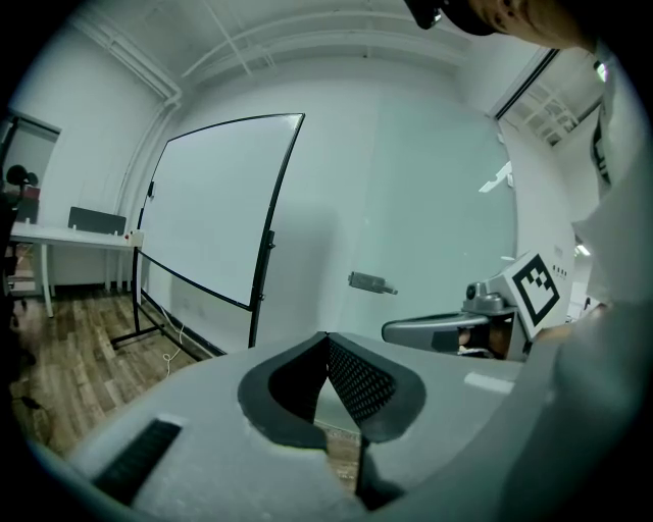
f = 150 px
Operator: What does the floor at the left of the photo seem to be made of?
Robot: It seems to be made of wood or wood-look planks.
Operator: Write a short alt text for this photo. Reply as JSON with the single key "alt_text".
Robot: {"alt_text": "Fisheye view from a gripper camera in a bright white room, with dark gripper fingers in front and a black-and-white square marker at the right."}
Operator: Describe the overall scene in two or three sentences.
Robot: This is a wide, fisheye view of a bright indoor room with pale walls and an exposed white ceiling. A dark-framed board on a stand is at the left, near a desk, and a glassy panel covers part of the wall. Two dark gripper fingers are in the foreground, and a black-and-white marker is at the right.
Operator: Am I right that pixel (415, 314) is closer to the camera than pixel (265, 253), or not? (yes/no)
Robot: No
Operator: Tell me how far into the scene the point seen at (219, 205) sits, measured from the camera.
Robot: About 585 millimeters
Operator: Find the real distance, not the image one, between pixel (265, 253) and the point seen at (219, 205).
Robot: About 337 millimeters
